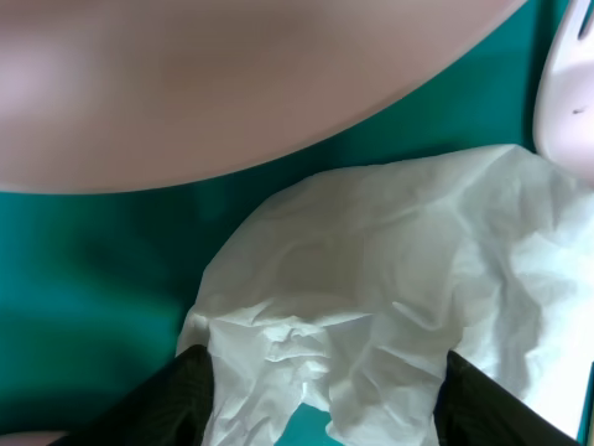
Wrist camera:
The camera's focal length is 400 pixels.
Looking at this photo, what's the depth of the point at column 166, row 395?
7.3 centimetres

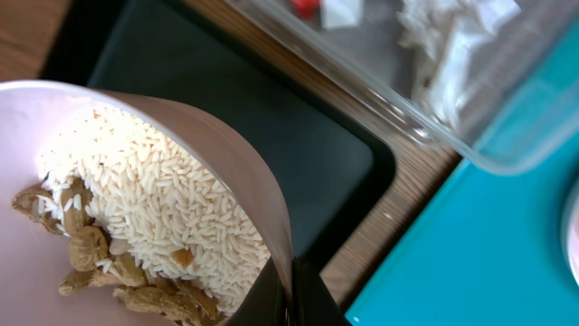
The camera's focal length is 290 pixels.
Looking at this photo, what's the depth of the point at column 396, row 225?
26.7 centimetres

